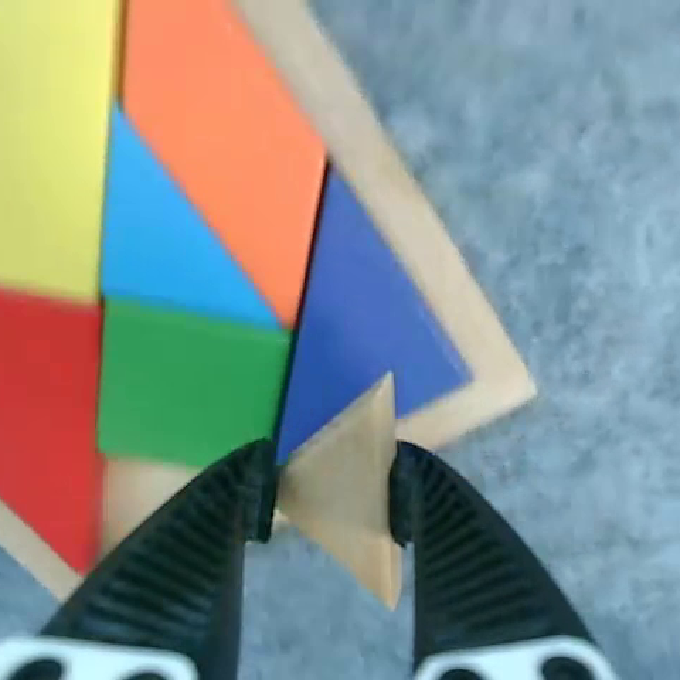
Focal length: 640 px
Input: With the gripper camera fixed, should the light blue triangle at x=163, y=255 be shifted right or left to centre it horizontally?
A: left B: right
Output: B
Input: Is the green square less broad than 63 mm?
A: No B: Yes
Output: B
Input: The green square at x=191, y=383 needs to end up where the light blue triangle at x=163, y=255 is; how far left/right, up/down and forward/back should it go by the camera's axes?
A: 2 mm left / 24 mm down / 10 mm back B: 2 mm left / 24 mm up / 10 mm back
Output: B
